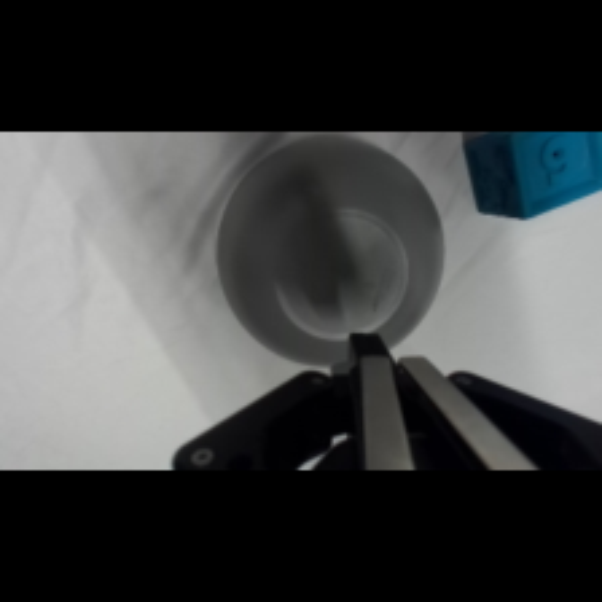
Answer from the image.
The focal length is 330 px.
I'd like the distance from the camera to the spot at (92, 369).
282 mm.

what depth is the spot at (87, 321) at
268 mm.

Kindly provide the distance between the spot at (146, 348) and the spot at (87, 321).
51 mm.

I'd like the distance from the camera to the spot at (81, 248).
250 mm.

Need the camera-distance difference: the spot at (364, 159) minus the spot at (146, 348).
-60 mm.

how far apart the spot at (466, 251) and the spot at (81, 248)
306 mm.

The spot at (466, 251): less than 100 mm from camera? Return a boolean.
False

